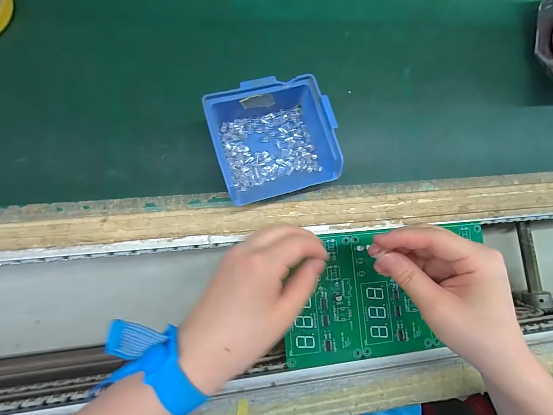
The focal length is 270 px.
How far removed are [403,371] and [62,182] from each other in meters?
0.366

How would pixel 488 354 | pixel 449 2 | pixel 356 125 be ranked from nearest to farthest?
pixel 488 354 → pixel 356 125 → pixel 449 2

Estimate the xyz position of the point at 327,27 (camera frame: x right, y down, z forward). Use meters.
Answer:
(0.057, -0.201, 0.298)

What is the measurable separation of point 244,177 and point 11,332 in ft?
1.171

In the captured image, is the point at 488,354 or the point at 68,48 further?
the point at 68,48

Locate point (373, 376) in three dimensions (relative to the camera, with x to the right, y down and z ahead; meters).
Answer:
(0.095, 0.165, 0.260)

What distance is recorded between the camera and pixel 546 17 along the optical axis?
312 mm

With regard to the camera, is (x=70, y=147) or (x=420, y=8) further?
(x=420, y=8)

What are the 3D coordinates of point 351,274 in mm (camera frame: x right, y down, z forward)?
(78, 70, 277)

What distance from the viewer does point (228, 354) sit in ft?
0.565

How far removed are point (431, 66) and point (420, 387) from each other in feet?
1.119

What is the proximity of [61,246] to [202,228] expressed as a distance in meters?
0.123

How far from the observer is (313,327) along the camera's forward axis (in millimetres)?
268

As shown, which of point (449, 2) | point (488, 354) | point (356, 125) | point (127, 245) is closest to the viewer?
point (488, 354)

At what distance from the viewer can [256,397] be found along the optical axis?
24.7 centimetres

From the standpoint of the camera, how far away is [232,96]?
0.230 meters

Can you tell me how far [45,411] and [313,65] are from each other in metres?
0.411

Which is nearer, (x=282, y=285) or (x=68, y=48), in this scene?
(x=282, y=285)

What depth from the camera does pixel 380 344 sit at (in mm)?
273

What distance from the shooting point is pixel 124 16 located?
0.900 feet

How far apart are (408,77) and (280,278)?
0.268 meters

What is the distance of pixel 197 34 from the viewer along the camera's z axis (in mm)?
280

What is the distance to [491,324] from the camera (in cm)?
17.2
